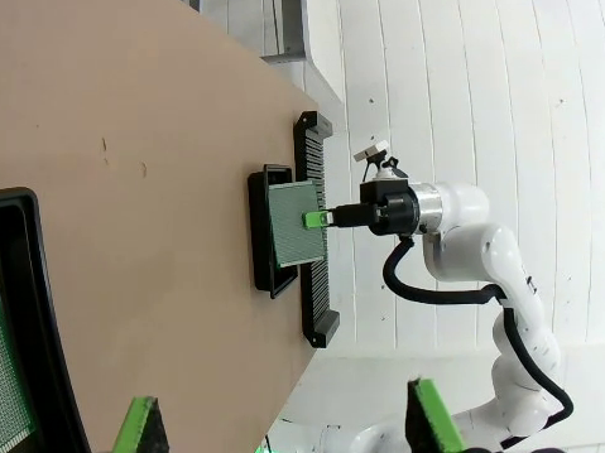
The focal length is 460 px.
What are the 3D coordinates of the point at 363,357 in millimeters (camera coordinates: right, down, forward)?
(289, 621, 2094)

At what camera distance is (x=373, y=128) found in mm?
2042

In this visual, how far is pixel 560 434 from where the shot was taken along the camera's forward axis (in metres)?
1.913

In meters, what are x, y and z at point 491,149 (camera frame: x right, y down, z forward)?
(0.855, -0.358, 1.932)

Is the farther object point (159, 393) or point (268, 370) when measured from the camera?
point (268, 370)

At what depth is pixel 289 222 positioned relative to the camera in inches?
25.98

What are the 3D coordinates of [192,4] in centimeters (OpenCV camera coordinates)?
(-57.7, -118.9, 219.0)

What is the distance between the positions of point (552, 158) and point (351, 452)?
1611 mm

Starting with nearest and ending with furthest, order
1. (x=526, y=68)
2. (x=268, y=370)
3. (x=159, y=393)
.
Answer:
(x=159, y=393) → (x=268, y=370) → (x=526, y=68)

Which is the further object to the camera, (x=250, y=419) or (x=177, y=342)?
(x=250, y=419)

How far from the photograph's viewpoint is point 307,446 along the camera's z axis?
100.2cm

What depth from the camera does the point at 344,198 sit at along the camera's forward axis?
209.9 cm

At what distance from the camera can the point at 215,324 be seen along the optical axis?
509 mm

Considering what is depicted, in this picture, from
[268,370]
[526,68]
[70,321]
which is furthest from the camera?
[526,68]

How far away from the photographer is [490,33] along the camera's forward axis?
187.7 cm

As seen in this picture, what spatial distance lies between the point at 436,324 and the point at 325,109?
3.722 feet

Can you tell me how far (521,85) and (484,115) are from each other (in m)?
0.240

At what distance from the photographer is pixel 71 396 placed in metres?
0.228

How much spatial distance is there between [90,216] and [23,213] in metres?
0.097

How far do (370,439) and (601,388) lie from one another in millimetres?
1616

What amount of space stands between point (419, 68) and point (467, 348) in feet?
4.367

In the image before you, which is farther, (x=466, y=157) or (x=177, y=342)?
(x=466, y=157)

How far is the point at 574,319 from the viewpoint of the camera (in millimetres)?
1916
